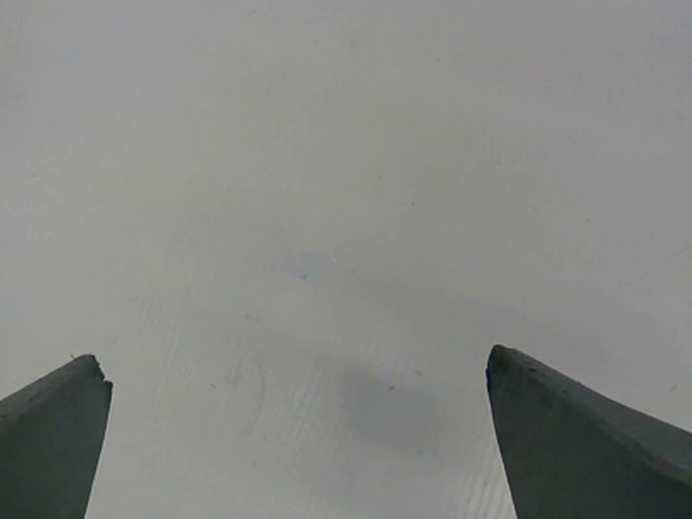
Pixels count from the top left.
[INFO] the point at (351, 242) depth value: 0.371m
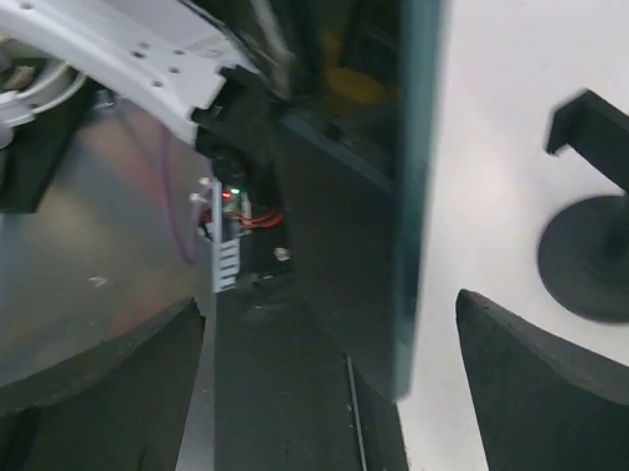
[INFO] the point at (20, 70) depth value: 0.729m
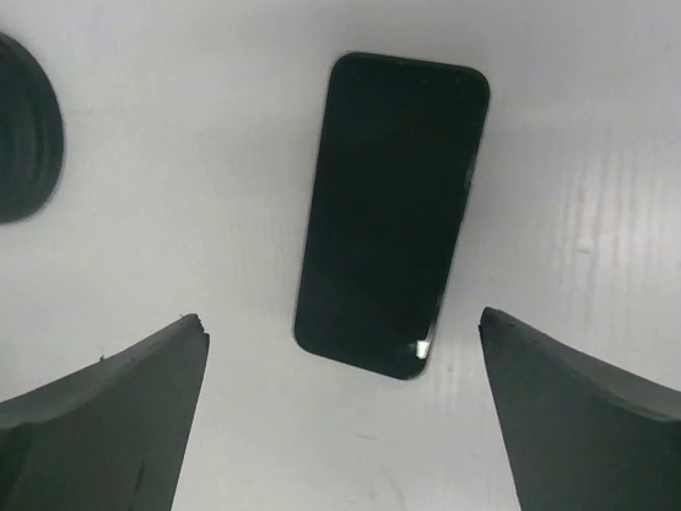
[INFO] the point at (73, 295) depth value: 0.295m
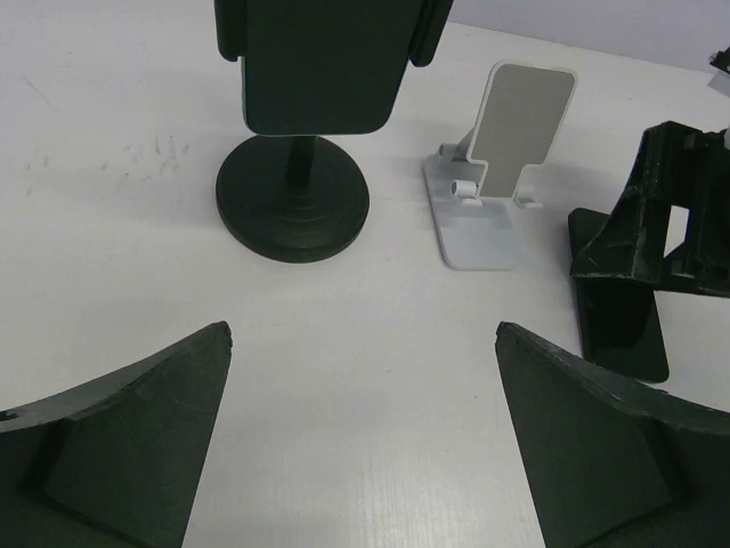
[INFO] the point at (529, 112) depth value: 0.294m
